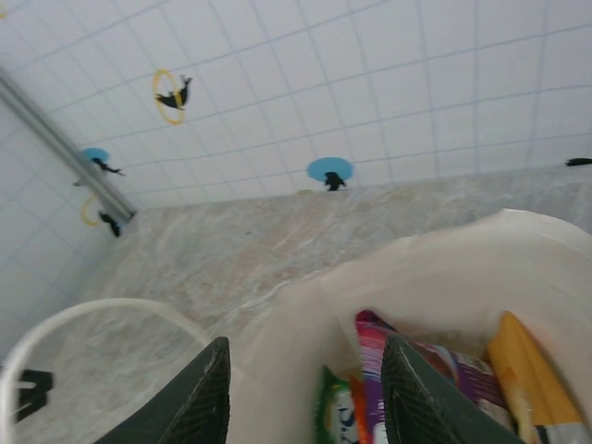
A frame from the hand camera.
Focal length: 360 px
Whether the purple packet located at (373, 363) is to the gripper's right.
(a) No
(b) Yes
b
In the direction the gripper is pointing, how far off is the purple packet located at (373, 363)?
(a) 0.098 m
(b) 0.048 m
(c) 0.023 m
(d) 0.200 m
a
